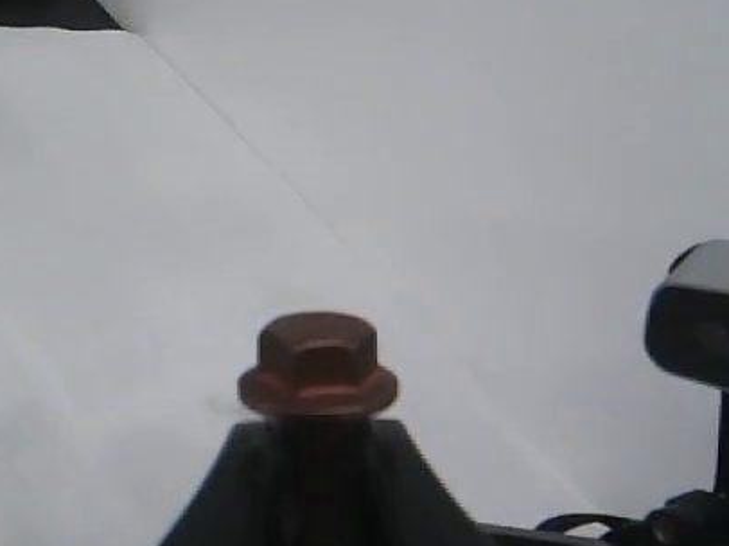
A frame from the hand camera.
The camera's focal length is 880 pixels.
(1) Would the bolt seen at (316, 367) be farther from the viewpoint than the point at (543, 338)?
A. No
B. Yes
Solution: A
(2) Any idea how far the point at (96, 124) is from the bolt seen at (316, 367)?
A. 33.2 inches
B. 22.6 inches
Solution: B
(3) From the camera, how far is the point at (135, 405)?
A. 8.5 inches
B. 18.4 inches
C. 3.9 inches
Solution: B
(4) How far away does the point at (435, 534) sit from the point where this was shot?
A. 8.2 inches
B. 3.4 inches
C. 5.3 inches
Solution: B
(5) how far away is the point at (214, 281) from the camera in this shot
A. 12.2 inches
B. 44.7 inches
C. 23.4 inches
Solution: C
